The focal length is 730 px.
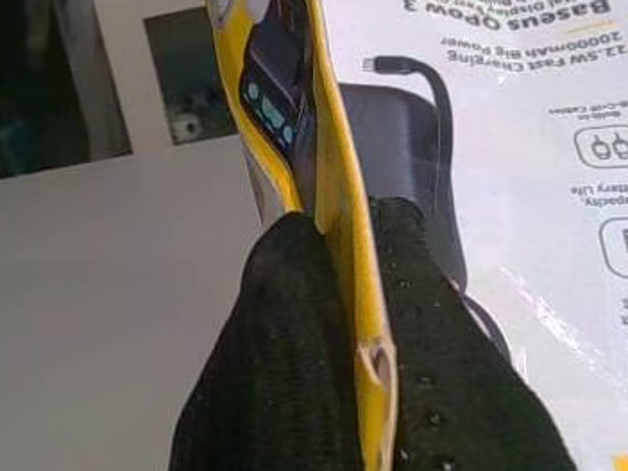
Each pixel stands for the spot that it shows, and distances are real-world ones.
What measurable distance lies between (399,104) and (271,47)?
0.107ft

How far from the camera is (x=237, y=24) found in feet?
0.444

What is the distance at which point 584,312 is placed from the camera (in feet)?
0.408

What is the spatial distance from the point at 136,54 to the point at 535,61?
3.085 ft

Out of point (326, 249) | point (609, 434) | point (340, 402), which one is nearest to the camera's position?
point (340, 402)

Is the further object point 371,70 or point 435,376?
point 371,70

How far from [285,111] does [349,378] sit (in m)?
0.064

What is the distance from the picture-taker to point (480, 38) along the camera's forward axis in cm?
16.2

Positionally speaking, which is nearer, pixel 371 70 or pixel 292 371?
pixel 292 371

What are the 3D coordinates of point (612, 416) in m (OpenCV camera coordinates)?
(0.044, 0.027, 0.112)

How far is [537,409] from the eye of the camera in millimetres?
66

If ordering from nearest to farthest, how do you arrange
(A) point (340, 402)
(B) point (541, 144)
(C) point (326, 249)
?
(A) point (340, 402), (C) point (326, 249), (B) point (541, 144)

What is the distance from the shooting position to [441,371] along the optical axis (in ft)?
0.212

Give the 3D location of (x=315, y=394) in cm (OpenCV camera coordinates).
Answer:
(0.0, 1.4, 6.4)

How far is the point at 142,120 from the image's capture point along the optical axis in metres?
1.051

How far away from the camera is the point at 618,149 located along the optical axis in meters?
0.141

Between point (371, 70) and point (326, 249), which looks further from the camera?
point (371, 70)

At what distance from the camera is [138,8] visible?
99.8 centimetres

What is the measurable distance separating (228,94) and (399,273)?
0.249 ft

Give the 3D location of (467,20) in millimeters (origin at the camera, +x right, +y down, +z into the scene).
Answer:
(35, -49, 164)

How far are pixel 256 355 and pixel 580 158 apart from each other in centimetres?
9.8

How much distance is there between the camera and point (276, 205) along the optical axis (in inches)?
4.72

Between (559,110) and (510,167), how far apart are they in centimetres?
1.9
